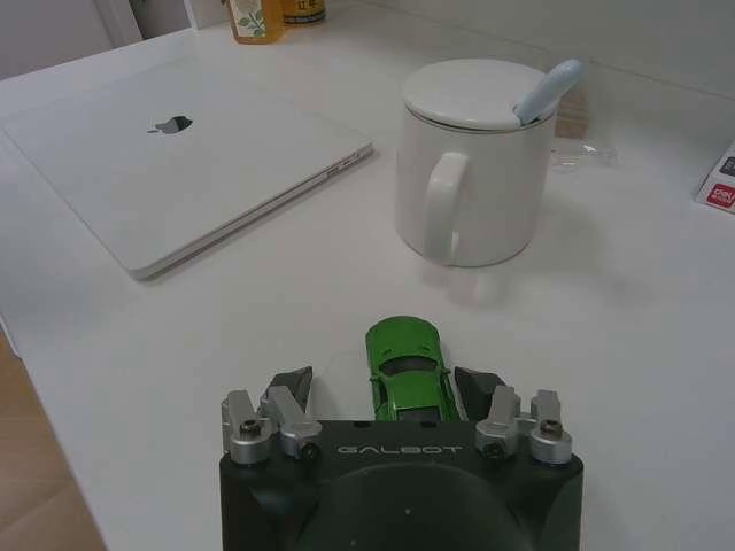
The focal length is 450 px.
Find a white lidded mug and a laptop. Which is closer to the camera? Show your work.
White lidded mug: at (470, 160), depth ~ 22.4 cm
Laptop: at (172, 160), depth ~ 36.2 cm
Comparison: 22.4 < 36.2
Closer to the camera: white lidded mug
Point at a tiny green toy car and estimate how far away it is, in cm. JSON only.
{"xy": [404, 365], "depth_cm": 21.0}
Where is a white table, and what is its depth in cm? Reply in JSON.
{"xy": [148, 378], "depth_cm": 23.2}
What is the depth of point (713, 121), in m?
0.387
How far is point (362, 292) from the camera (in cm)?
26.8
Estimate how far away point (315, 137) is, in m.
0.376
